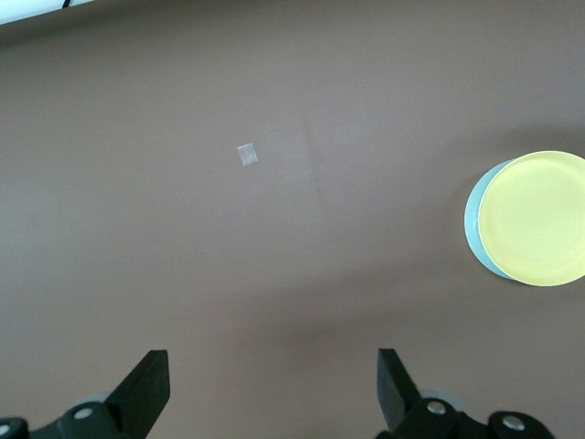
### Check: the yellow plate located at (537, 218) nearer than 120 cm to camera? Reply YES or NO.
YES

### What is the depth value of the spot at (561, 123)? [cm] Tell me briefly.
From the lens, the spot at (561, 123) is about 50.2 cm away.

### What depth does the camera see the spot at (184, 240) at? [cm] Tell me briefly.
Seen from the camera, the spot at (184, 240) lies at a depth of 54.5 cm.

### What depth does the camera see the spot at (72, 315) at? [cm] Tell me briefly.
The spot at (72, 315) appears at a camera distance of 56.4 cm.

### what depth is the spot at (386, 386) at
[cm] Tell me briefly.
The depth of the spot at (386, 386) is 13.4 cm.

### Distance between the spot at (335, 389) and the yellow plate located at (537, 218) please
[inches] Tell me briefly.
The spot at (335, 389) and the yellow plate located at (537, 218) are 15.3 in apart.

